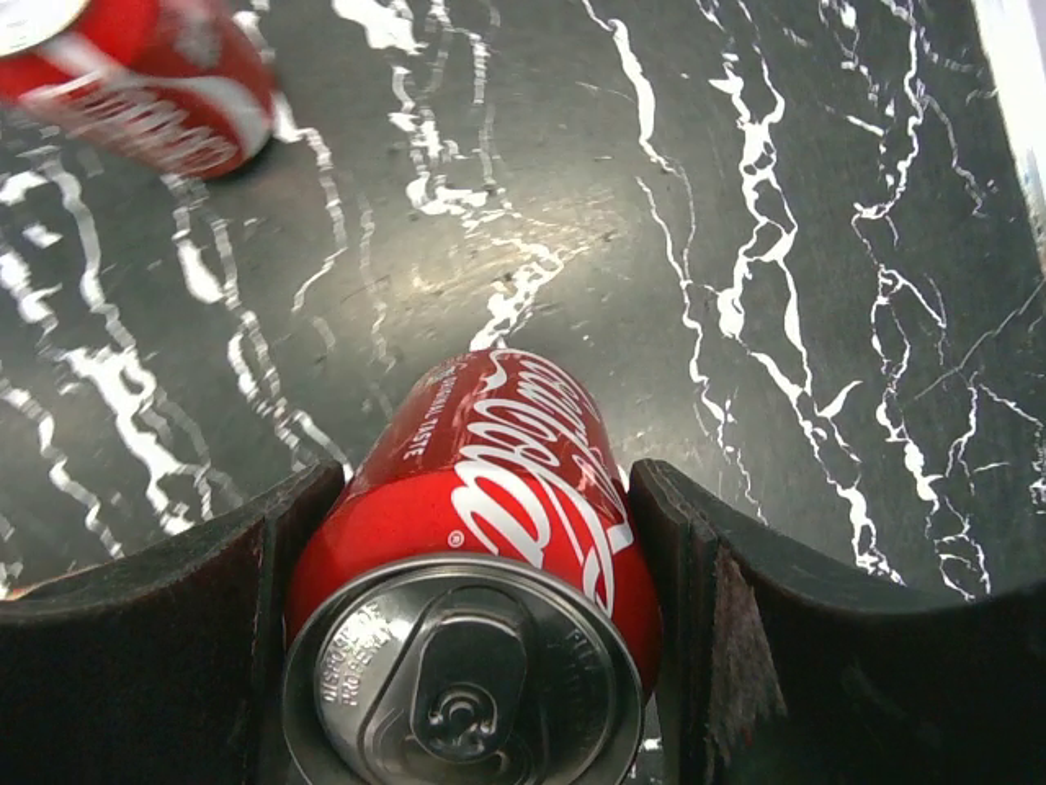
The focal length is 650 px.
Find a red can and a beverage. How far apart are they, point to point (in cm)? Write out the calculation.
Red can: at (160, 82), depth ≈ 17.7 cm
Beverage: at (474, 620), depth ≈ 8.5 cm
Gap in the image plane ≈ 15.1 cm
Depth gap = 17.7 - 8.5 = 9.2 cm
Straight-line distance = sqrt(gap in the image plane^2 + depth gap^2) = sqrt(15.1^2 + 9.2^2) = 17.7 cm
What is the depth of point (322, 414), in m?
0.275
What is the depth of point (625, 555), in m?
0.098
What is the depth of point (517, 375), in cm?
15.8
